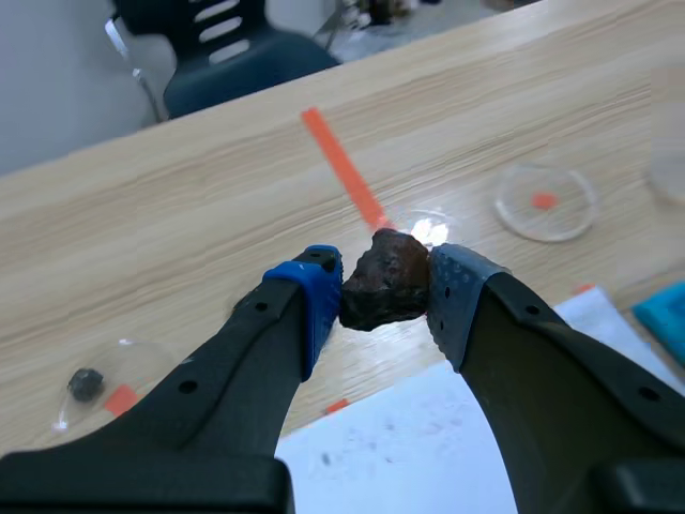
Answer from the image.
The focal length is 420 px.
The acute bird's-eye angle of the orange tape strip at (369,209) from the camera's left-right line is 66 degrees.
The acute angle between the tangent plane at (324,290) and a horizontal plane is 84 degrees.
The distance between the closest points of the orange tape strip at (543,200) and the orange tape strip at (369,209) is 13.3 cm.
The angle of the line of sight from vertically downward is 34 degrees.
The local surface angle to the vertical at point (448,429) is 90 degrees.
